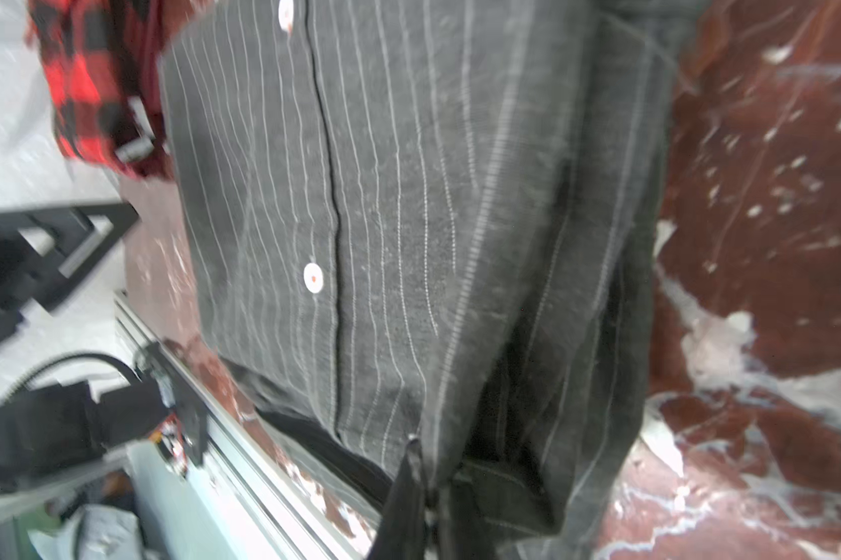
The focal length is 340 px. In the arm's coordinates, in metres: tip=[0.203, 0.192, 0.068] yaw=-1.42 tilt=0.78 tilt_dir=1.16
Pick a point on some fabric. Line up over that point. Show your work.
Fabric: pixel (427, 144)
Going straight down, the gripper lands at: (513, 382)
Gap right in the image ≈ -0.011 m
Gap up in the image ≈ 0.084 m
Image right, in the arm's axes = (cos(yaw), sin(yaw)) = (cos(-1.42), sin(-1.42)) = (0.150, -0.989)
Image up, in the arm's axes = (-sin(yaw), cos(yaw)) = (0.989, 0.150)
Move = gap right · image right + gap up · image up = -0.011 · (0.150, -0.989) + 0.084 · (0.989, 0.150) = (0.081, 0.023) m
Goal = tip + move = (0.203, 0.192) + (0.081, 0.023) = (0.284, 0.215) m
Distance to move = √(0.081² + 0.023²) = 0.084 m
Lined up before moving (within 0.02 m)? 0.084 ≥ 0.02, so no
